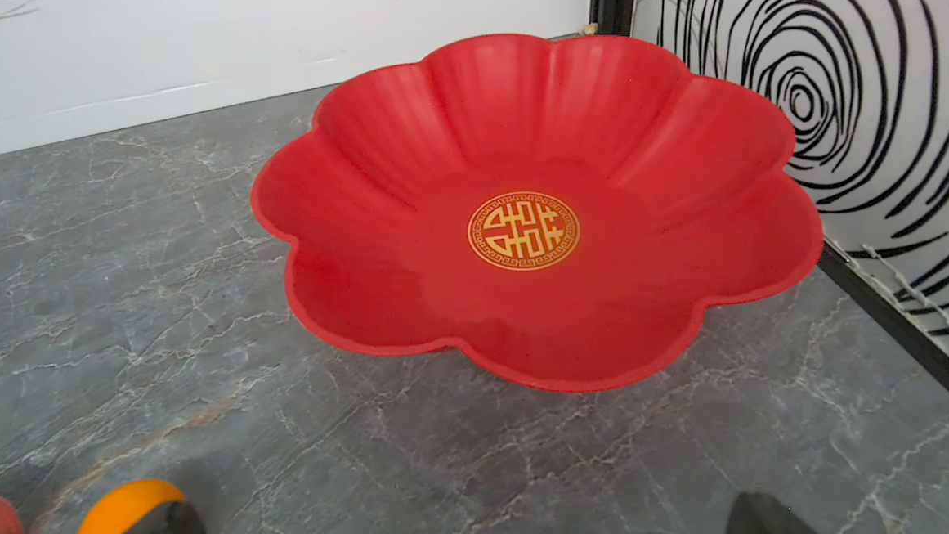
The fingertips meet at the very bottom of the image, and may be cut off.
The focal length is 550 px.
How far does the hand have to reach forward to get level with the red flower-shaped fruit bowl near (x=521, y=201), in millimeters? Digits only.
224
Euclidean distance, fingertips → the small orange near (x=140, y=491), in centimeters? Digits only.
14.3
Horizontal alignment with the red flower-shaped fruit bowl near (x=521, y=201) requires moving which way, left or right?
right
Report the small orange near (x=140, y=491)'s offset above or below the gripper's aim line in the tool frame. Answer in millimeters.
down: 73
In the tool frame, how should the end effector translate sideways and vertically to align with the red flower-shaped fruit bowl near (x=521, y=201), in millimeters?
right: 37 and down: 51
